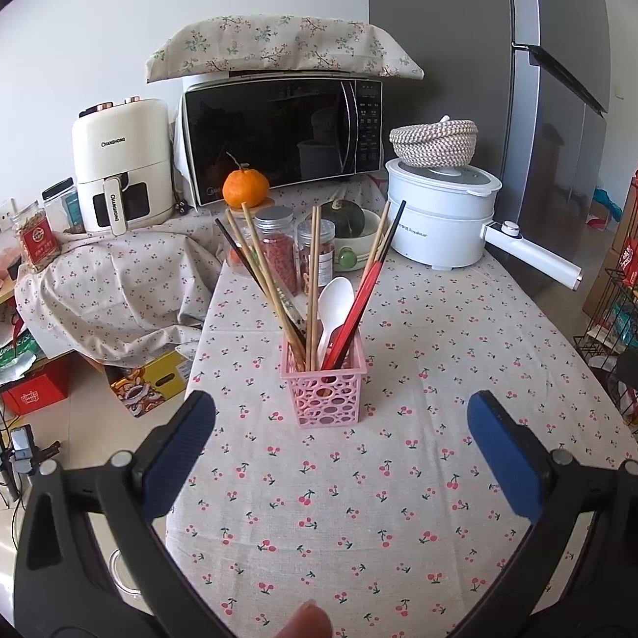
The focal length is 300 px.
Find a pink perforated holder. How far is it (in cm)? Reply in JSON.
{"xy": [324, 397], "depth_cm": 28.7}
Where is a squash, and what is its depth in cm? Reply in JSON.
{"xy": [245, 184], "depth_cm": 46.2}
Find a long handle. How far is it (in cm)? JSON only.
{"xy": [112, 187], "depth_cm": 41.0}
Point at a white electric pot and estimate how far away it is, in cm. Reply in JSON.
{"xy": [447, 225], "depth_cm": 49.9}
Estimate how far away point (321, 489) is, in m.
0.263
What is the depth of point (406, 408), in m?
0.341
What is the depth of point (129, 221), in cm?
50.8
